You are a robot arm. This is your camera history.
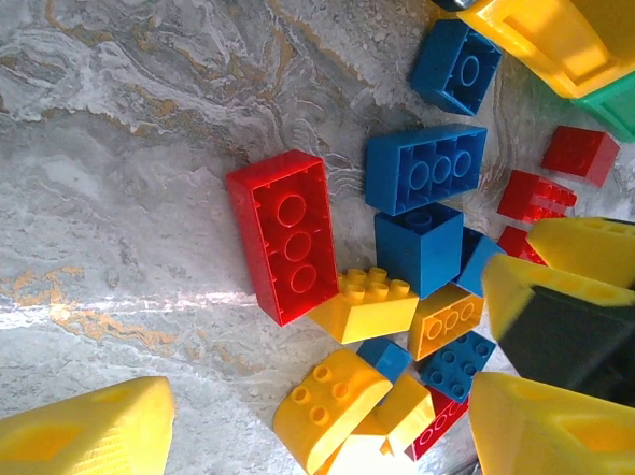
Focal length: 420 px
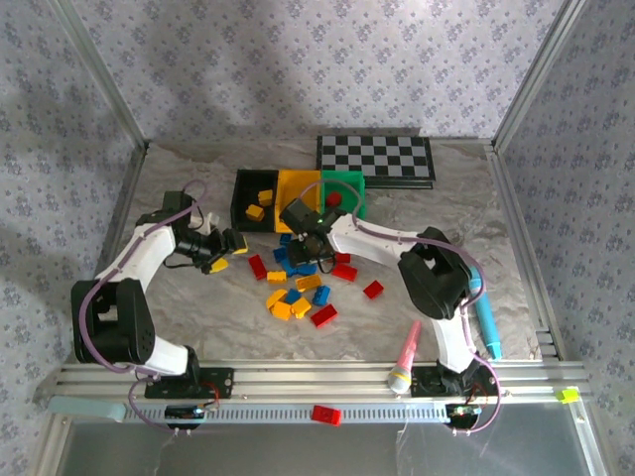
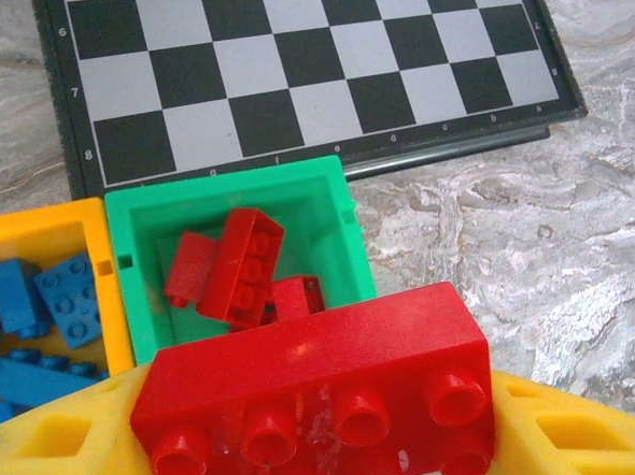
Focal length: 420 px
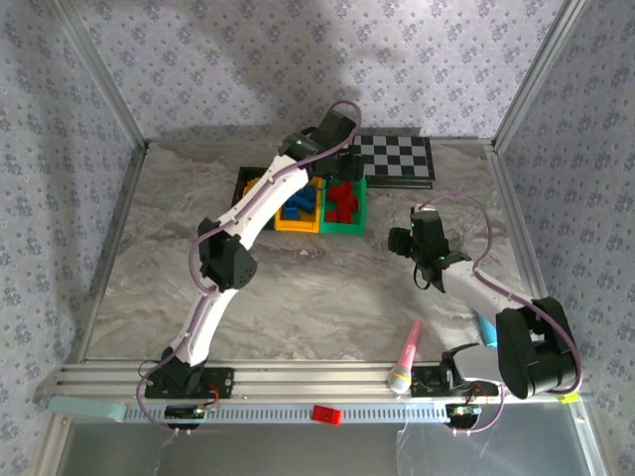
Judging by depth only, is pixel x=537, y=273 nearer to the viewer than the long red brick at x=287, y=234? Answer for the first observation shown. No
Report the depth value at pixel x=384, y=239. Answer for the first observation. Its depth is about 22.0 centimeters.
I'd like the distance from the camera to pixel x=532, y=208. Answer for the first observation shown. 28.3 centimeters.
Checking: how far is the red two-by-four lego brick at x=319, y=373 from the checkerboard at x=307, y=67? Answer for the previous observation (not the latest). approx 24.4 centimeters
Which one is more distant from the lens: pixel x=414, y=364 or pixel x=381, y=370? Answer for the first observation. Looks like pixel x=414, y=364.
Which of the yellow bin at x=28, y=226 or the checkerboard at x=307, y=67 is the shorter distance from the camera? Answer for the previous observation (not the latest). The nearer one is the yellow bin.
